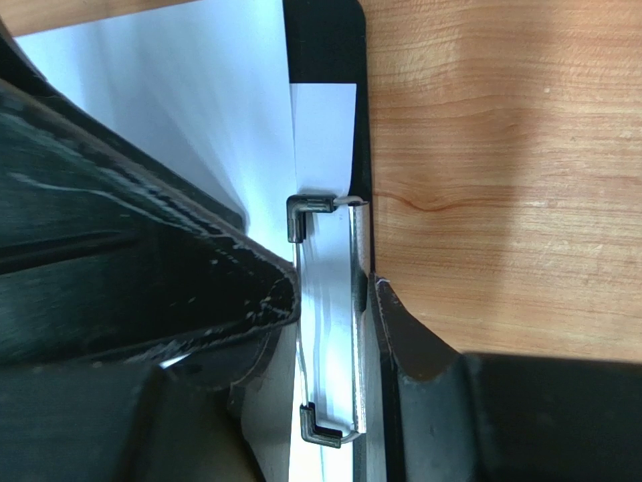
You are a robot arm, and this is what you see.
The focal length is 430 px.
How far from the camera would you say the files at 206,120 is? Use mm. 158 mm
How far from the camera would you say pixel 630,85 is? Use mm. 114 mm
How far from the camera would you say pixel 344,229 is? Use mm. 143 mm
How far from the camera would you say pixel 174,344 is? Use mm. 84 mm
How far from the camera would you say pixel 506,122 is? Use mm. 127 mm
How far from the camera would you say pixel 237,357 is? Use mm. 82 mm
